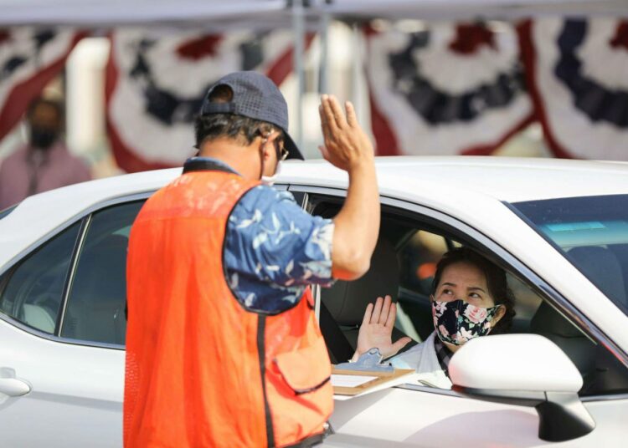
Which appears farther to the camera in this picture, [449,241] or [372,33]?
[372,33]

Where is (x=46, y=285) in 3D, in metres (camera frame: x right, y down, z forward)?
(-0.84, 0.19, 6.40)

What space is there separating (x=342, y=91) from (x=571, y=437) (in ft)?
36.0

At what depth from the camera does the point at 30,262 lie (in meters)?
6.50

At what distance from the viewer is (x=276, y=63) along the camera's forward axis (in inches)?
594

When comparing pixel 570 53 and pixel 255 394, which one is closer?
pixel 255 394

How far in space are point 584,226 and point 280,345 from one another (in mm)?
1351

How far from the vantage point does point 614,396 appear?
4.56 m

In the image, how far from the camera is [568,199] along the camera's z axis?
5.32m

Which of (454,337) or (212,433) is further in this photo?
(454,337)

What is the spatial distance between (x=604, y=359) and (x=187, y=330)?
105 centimetres

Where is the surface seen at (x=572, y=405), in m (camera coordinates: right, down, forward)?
(0.55, 0.39, 4.36)

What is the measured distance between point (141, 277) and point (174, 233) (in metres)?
0.21

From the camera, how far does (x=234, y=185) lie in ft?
13.5

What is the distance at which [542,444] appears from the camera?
4516 millimetres

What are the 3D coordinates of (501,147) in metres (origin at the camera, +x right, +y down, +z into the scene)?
(1.33, -0.54, 14.46)

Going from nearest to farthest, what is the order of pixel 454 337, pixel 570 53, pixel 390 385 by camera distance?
1. pixel 390 385
2. pixel 454 337
3. pixel 570 53

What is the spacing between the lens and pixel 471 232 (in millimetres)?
5047

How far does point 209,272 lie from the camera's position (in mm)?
4094

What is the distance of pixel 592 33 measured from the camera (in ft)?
45.3

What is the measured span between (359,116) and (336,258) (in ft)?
36.4

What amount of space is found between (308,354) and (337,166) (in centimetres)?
42

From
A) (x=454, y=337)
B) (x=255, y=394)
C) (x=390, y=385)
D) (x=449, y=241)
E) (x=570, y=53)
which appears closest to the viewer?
(x=255, y=394)
